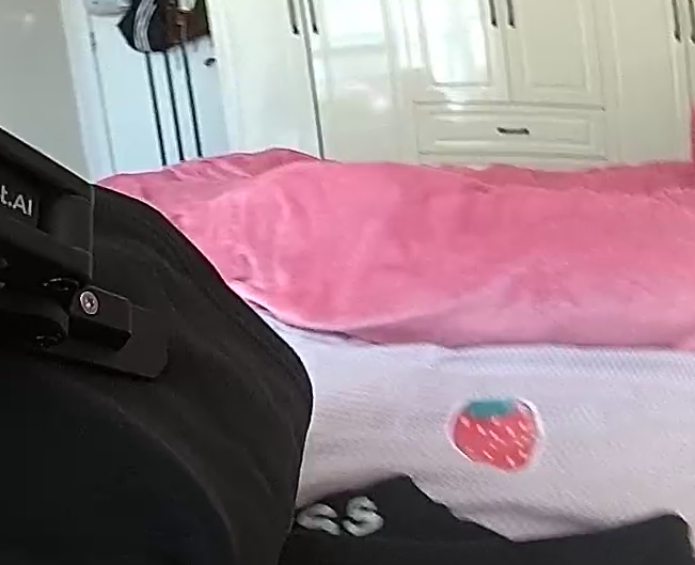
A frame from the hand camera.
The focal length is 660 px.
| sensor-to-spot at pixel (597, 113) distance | 2.6 m |
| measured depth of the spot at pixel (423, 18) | 2.6 m |
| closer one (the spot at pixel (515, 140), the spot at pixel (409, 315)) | The spot at pixel (409, 315) |
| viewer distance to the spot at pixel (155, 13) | 3.2 m |
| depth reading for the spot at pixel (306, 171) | 0.7 m |
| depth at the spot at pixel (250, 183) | 0.7 m |
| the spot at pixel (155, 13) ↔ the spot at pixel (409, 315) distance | 3.2 m |
